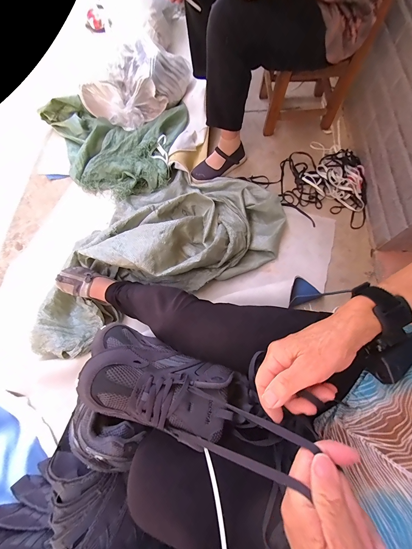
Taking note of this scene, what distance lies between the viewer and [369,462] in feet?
0.888

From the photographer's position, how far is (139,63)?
95.6 cm

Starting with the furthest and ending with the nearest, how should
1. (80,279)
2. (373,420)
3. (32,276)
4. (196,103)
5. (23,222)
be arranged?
(196,103)
(23,222)
(32,276)
(80,279)
(373,420)

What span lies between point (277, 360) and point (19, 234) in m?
1.067

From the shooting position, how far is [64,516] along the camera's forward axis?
0.381 meters

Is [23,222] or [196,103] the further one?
[196,103]

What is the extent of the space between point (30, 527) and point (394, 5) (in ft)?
5.527

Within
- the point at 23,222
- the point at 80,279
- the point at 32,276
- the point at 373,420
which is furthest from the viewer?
the point at 23,222

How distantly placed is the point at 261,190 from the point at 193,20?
622 millimetres

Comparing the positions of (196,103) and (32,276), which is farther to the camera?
(196,103)

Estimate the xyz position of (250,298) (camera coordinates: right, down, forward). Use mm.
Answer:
(129, 68, 694)

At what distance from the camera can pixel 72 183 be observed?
3.268ft

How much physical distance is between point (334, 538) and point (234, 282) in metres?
0.624

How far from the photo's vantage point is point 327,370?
0.229 meters

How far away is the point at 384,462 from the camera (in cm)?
26.0

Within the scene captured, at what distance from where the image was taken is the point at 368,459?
27.2 centimetres

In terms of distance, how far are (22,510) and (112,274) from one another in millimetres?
561

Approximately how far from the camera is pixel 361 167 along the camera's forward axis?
2.831 feet

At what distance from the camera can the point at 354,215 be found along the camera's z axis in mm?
875

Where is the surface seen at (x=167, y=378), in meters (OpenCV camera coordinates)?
(-0.054, 0.147, 0.341)

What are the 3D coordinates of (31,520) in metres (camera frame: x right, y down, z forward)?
(-0.343, 0.483, 0.473)

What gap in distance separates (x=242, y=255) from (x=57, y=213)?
754 millimetres

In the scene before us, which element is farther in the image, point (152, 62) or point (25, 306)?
point (152, 62)
